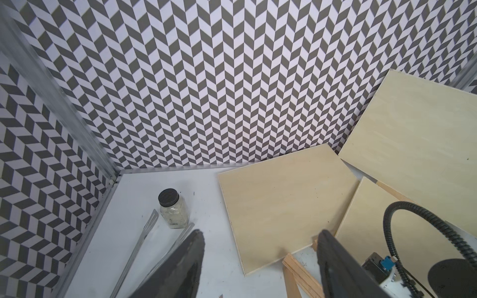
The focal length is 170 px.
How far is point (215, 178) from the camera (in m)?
0.641
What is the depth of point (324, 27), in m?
0.427
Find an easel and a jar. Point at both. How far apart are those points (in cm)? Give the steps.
Easel: pixel (297, 268), depth ≈ 37.5 cm
Jar: pixel (173, 211), depth ≈ 41.7 cm
Difference across the image ≈ 31.6 cm
Depth difference = 41.7 - 37.5 = 4.2 cm
Total distance = sqrt(difference across the image^2 + depth difference^2) = sqrt(31.6^2 + 4.2^2) = 31.9 cm
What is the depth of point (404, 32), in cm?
46.1
